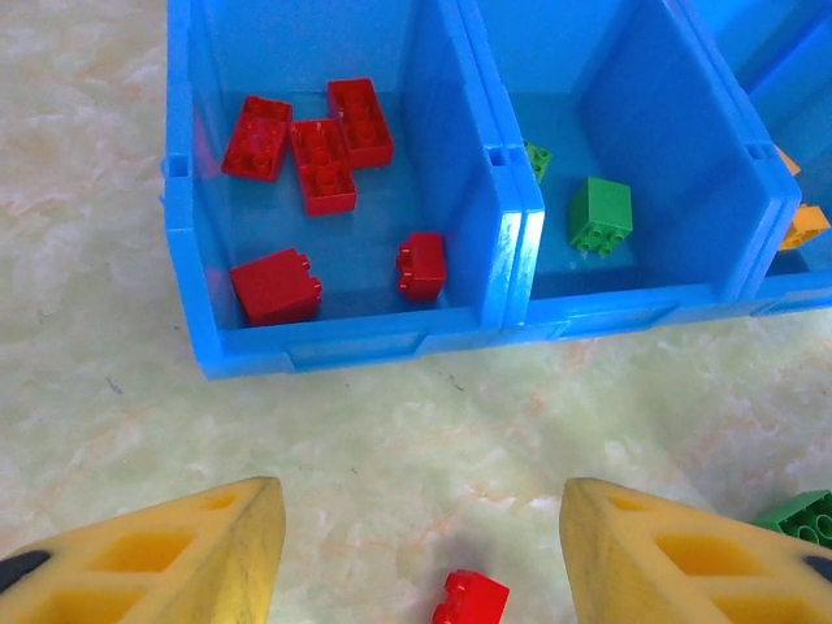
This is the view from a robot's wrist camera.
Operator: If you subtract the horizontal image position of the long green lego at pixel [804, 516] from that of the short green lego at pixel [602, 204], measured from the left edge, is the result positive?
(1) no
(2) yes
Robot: 1
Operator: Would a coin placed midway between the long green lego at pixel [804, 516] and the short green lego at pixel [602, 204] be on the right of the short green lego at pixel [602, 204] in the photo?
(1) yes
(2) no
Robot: 1
